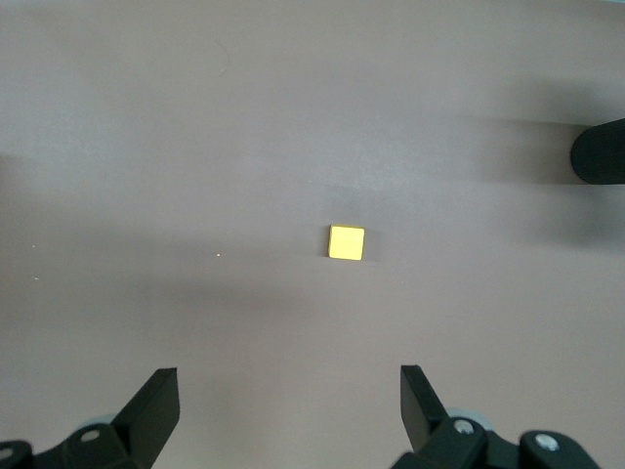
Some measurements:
The real-world width of the yellow block located at (346, 238) is close to 5.1 centimetres.
The depth of the yellow block located at (346, 238) is 58.5 centimetres.
